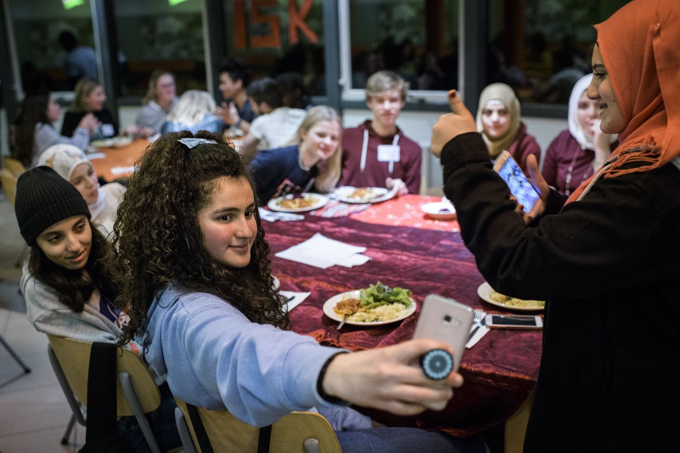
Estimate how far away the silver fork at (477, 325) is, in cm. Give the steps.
Endpoints: (475, 309), (468, 340)
True span ≈ 10.0 cm
Span in pixels = √((475 − 468)² + (340 − 309)²) = 32 px
Focal length ≈ 600 px
Distance = focal length × true span ÷ span in pixels = 600 × 10.0 ÷ 32 = 187.5 cm
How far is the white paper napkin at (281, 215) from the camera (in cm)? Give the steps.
Endpoints: (258, 210), (304, 218)
True span ≈ 25.3 cm
Span in pixels = √((304 − 258)² + (218 − 210)²) = 47 px
Distance = focal length × true span ÷ span in pixels = 600 × 25.3 ÷ 47 = 323.0 cm
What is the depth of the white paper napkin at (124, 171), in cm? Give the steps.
Endpoints: (110, 171), (135, 170)
True span ≈ 18.9 cm
Span in pixels = √((135 − 110)² + (171 − 170)²) = 25 px
Distance = focal length × true span ÷ span in pixels = 600 × 18.9 ÷ 25 = 453.6 cm
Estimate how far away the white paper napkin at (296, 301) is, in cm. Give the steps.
Endpoints: (279, 292), (310, 292)
True span ≈ 11.6 cm
Span in pixels = 310 − 279 = 31 px
Distance = focal length × true span ÷ span in pixels = 600 × 11.6 ÷ 31 = 224.5 cm
